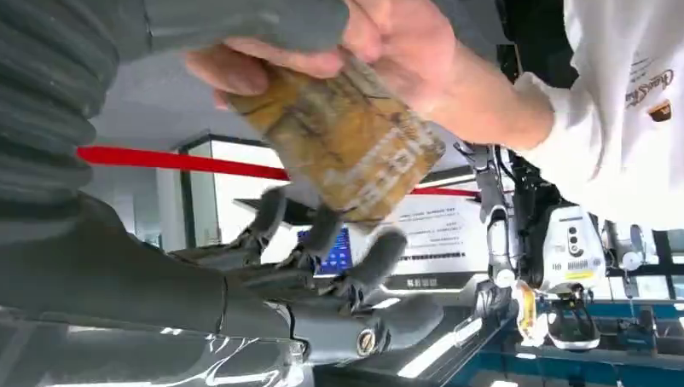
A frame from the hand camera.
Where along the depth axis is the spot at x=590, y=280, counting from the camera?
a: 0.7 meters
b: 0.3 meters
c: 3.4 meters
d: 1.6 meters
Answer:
d: 1.6 meters
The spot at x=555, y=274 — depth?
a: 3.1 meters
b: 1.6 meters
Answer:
b: 1.6 meters
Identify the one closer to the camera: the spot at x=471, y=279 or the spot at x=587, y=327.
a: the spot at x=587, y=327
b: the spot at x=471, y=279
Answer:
a: the spot at x=587, y=327
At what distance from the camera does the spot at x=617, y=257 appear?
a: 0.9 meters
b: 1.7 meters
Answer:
b: 1.7 meters
